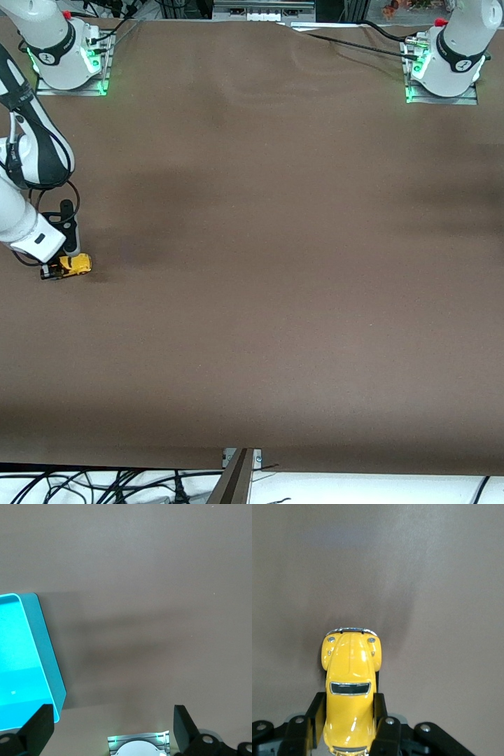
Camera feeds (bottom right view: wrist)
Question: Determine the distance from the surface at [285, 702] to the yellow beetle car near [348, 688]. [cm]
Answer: About 7.1 cm

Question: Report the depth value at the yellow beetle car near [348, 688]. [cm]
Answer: About 14.0 cm

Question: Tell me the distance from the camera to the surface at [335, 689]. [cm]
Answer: About 14.0 cm

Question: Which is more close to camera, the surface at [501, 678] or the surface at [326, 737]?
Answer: The surface at [326, 737]

